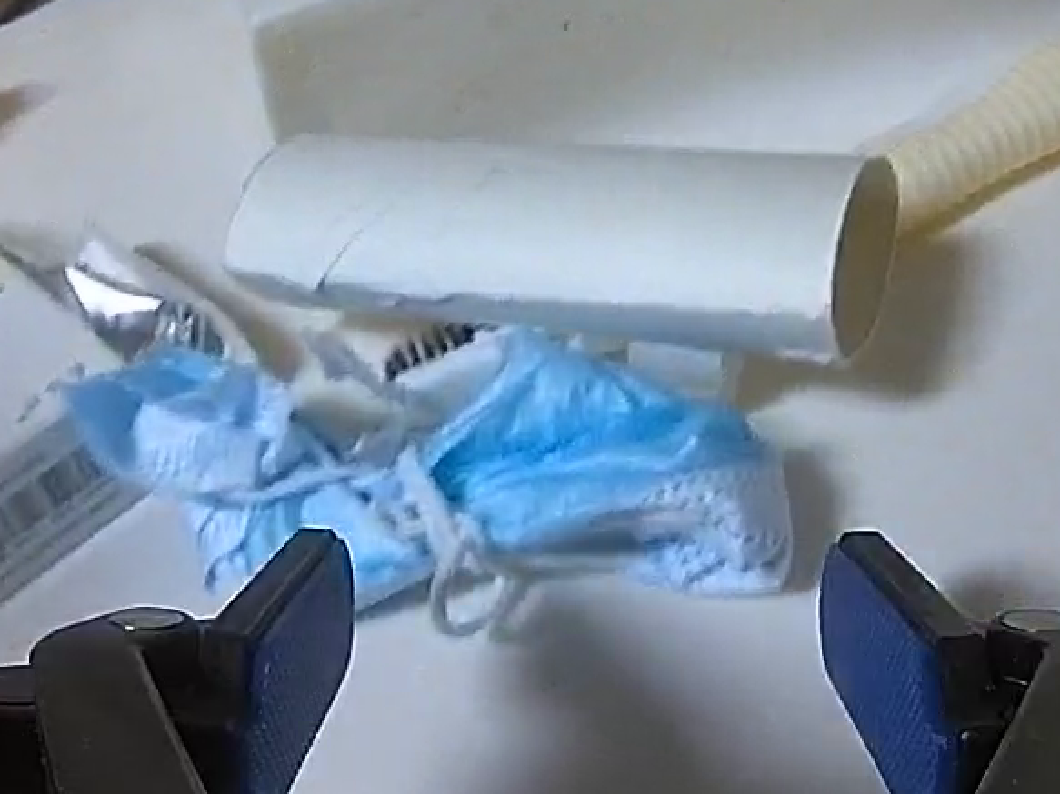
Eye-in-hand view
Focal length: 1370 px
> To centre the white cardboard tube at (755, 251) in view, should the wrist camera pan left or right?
right
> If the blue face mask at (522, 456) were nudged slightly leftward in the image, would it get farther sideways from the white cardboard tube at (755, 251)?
yes
